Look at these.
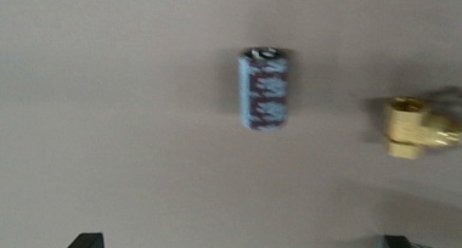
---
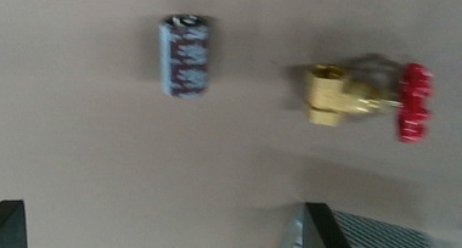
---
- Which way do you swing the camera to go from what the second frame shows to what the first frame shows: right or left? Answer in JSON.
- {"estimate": "left"}
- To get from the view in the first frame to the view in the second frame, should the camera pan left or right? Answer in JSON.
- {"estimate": "right"}
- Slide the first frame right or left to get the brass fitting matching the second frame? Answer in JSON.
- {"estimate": "left"}
